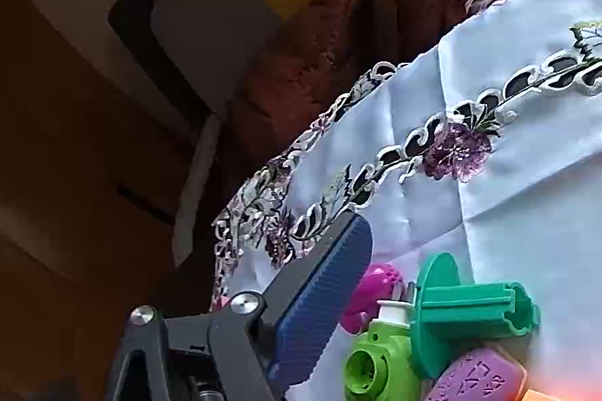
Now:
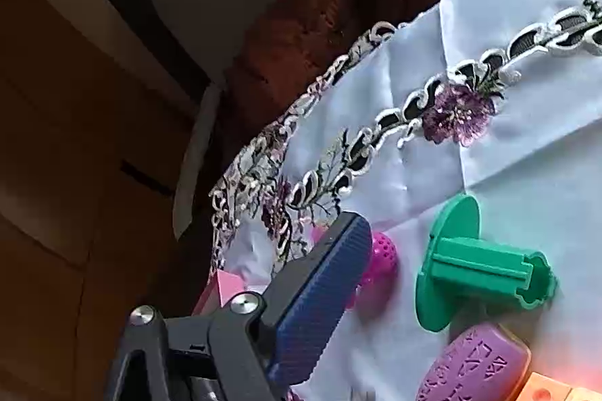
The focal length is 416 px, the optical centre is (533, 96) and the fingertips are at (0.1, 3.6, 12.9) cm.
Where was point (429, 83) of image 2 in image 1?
[429, 122]
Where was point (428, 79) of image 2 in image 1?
[427, 118]
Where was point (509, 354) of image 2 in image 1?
[507, 373]
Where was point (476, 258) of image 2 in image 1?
[465, 296]
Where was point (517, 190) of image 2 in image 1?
[512, 224]
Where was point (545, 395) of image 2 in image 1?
out of view
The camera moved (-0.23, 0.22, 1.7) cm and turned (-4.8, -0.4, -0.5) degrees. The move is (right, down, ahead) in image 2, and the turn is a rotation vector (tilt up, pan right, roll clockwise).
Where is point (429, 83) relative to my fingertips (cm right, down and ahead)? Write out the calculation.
In image 1: (429, 122)
Lens distortion: small
Corrected for the turn = (429, 122) rotated by (4.8, 0.4, 0.5) degrees = (432, 86)
Shift in x = 432 - 429 = 3 px, too small to triangulate
Estimated depth ≈ 31.5 cm
Right of the camera = (x - centre x) · depth / focal length = (429 - 533) · 31.5 / 416 = -7.9 cm
Down from the camera = (y - centre y) · depth / focal length = (83 - 96) · 31.5 / 416 = -1.0 cm
From the fingertips = (right, down, depth) - fingertips = (-7.9, -1.0, 31.5) - (0.1, 3.6, 12.9) = (-8.0, -4.6, 18.6) cm
Is that point where the fingertips would close? no
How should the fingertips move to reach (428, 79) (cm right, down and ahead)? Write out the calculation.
In image 1: (427, 118)
Lens distortion: small
Corrected for the turn = (427, 118) rotated by (4.8, 0.4, 0.5) degrees = (430, 82)
Shift in y = 82 - 79 = 3 px, too small to triangulate
Estimated depth ≈ 31.9 cm
Right of the camera ≈ -8.2 cm
Down from the camera ≈ -1.4 cm
From the fingertips = (right, down, depth) - fingertips = (-8.2, -1.4, 31.9) - (0.1, 3.6, 12.9) = (-8.3, -5.0, 19.0) cm
Is that point where the fingertips would close? no
